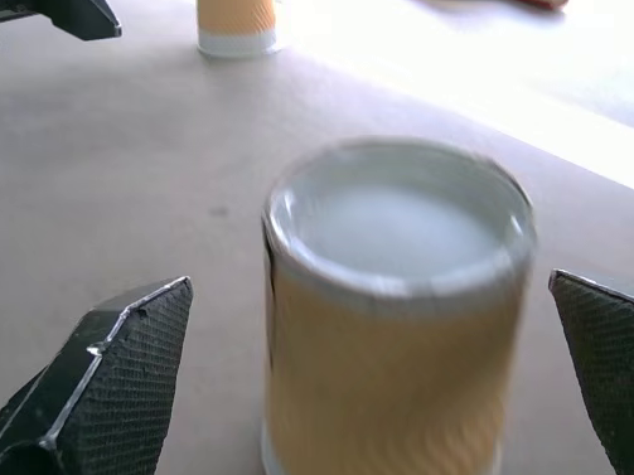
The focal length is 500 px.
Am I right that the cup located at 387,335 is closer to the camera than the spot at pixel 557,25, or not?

Yes.

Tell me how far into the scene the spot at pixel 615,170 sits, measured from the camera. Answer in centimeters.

27.3

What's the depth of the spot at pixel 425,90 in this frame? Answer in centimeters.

36.0

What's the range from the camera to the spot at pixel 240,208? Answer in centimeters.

25.0

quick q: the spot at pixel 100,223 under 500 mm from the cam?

Yes.

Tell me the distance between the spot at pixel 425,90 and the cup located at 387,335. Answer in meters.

0.296

